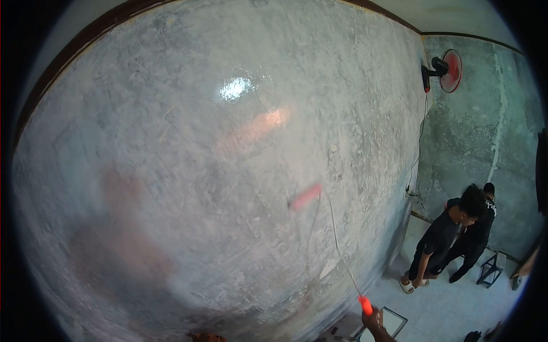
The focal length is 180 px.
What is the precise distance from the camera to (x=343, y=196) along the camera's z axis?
609 millimetres

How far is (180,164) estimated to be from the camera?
29.8cm

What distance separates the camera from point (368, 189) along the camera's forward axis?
708mm

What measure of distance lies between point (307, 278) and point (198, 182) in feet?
2.015

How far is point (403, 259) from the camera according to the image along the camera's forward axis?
1.954 metres

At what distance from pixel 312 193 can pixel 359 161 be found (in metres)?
0.249

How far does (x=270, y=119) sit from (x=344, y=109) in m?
0.262

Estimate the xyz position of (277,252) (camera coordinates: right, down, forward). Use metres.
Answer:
(-0.011, 0.248, 0.503)

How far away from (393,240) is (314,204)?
134.2cm

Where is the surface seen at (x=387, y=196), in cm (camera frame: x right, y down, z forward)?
(62.9, 14.6, 89.1)

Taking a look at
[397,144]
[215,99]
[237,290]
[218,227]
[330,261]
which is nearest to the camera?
[215,99]

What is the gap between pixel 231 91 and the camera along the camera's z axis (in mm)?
312

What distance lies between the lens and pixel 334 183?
556 mm

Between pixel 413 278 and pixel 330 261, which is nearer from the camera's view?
pixel 330 261

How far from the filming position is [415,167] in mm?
1141

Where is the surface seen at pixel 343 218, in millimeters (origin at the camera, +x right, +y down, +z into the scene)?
(251, 188, 658)

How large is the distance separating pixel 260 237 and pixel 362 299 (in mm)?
422

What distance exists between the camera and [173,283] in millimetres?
327

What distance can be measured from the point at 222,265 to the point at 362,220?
652 millimetres

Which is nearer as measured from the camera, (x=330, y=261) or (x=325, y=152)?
(x=325, y=152)

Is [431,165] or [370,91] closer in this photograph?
[370,91]

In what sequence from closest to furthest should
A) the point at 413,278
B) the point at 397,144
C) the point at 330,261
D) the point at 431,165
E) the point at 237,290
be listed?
the point at 237,290 → the point at 330,261 → the point at 397,144 → the point at 413,278 → the point at 431,165

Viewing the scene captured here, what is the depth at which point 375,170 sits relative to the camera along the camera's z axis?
0.708 m
